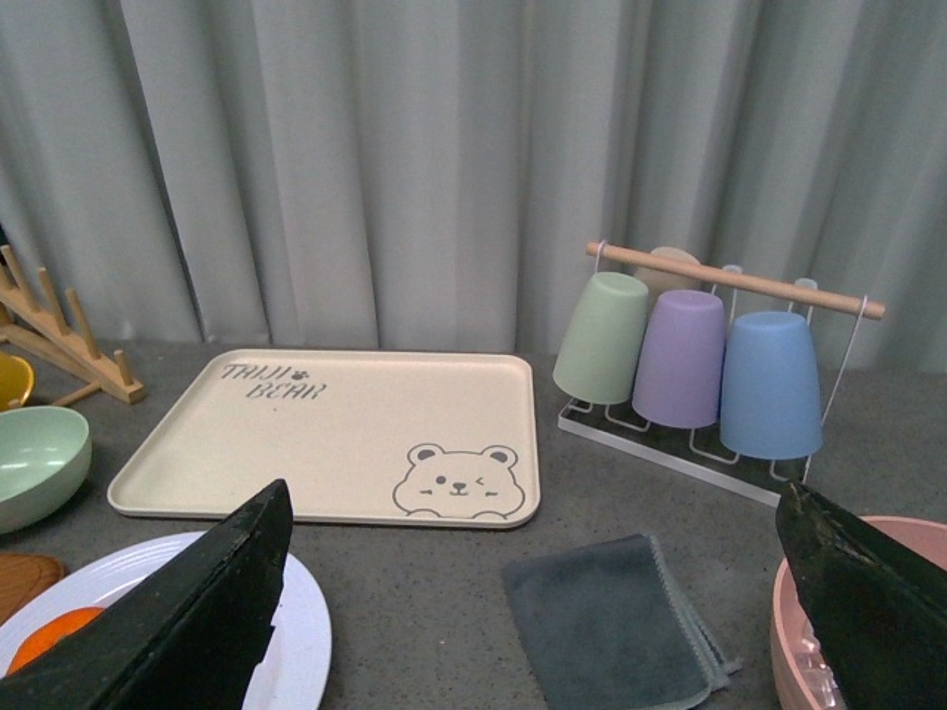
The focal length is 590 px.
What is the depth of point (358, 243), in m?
0.680
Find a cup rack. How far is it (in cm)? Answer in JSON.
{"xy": [691, 451], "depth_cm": 55.7}
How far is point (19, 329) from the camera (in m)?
0.746
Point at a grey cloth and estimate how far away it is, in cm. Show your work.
Pixel: (613, 639)
Edges: (526, 651), (695, 614)
Span in the image = sqrt((695 - 526)^2 + (651 - 614)^2) = 173 px
Real span ≈ 12.0 cm
Depth = focal length * real span / span in the image = 590 * 12.0 / 173 = 40.9 cm
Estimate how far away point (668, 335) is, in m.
0.496
